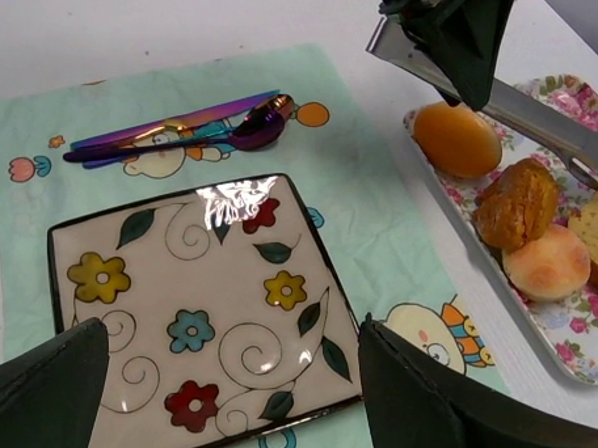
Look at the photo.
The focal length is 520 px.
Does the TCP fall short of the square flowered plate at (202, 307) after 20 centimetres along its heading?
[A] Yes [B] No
B
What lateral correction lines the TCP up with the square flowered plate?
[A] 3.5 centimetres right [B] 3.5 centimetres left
B
